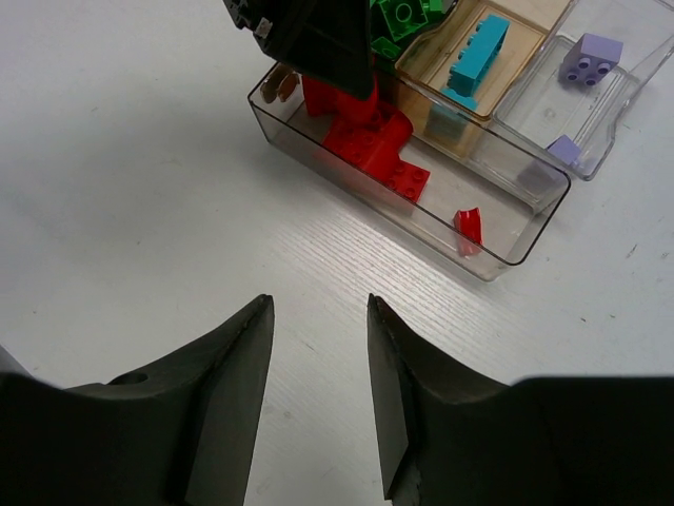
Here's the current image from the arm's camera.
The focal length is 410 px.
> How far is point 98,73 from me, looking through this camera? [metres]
0.39 m
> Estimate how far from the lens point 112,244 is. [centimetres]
35 cm
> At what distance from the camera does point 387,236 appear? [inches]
13 in
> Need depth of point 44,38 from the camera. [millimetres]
409 mm
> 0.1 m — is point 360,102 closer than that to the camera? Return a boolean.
false
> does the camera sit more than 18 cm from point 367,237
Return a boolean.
true
